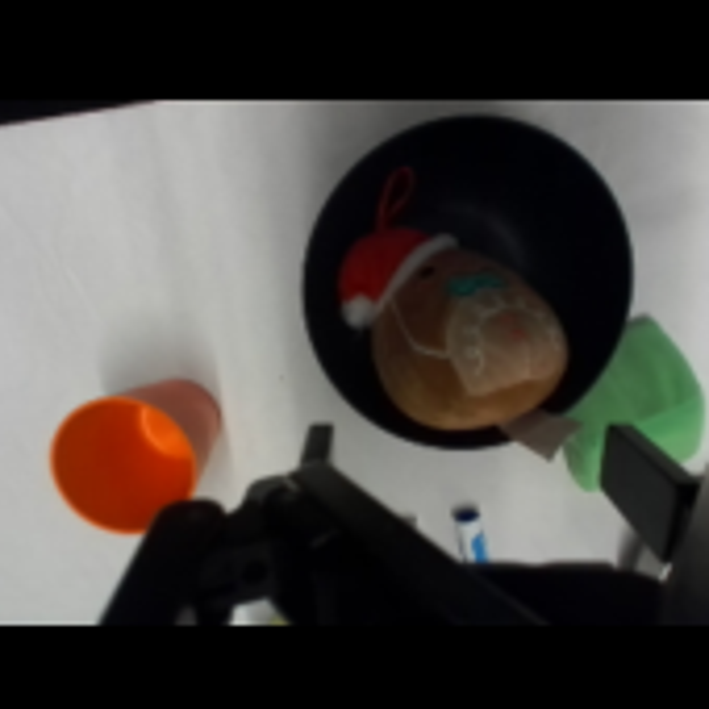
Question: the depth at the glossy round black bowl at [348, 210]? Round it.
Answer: 27 cm

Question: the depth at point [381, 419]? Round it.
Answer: 28 cm

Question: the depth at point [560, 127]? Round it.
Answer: 30 cm

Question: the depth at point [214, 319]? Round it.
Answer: 33 cm

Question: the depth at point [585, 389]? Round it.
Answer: 27 cm

